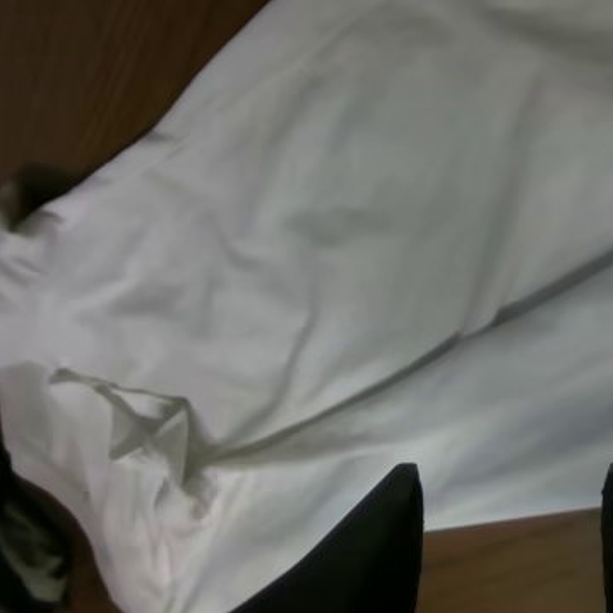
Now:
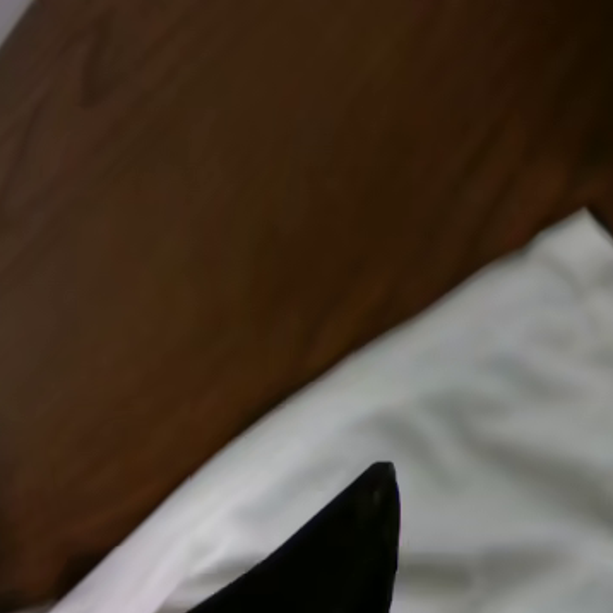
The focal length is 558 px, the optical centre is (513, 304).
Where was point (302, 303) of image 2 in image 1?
out of view
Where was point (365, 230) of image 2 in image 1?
out of view
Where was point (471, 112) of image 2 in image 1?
out of view
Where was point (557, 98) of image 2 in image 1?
out of view
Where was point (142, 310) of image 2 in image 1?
[79, 33]
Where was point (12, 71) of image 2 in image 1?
out of view
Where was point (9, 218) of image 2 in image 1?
out of view
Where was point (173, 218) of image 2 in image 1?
out of view
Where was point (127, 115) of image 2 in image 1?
out of view
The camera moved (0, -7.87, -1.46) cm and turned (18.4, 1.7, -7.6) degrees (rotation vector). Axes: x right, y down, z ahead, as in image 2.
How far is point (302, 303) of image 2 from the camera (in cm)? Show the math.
In image 1: out of view, so can't triangulate
Estimated depth: about 28.9 cm
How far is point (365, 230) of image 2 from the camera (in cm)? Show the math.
In image 1: out of view, so can't triangulate
Estimated depth: about 27.4 cm
